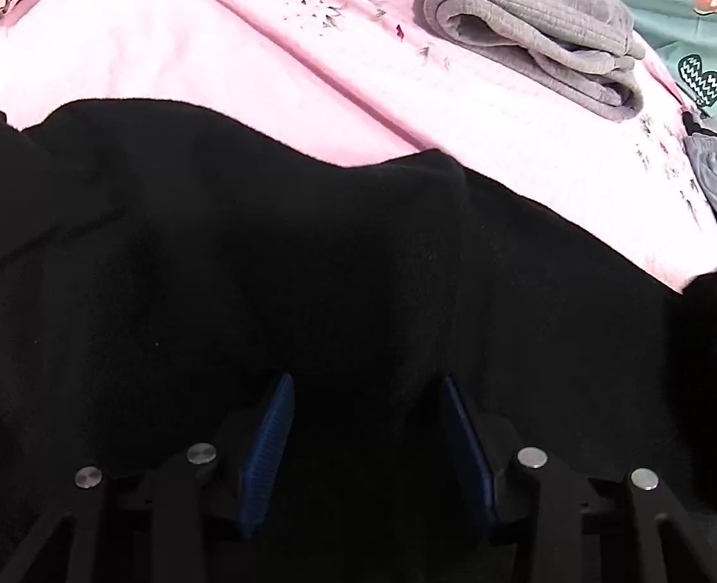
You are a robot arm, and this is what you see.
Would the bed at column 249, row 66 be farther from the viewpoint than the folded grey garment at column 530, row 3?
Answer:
no
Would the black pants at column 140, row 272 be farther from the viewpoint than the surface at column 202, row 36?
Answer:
no
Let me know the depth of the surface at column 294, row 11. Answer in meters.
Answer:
I'd say 0.213m.
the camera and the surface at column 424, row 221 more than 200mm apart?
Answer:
no
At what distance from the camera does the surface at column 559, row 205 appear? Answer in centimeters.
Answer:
Approximately 22.1cm.
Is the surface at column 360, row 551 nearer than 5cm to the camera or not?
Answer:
no
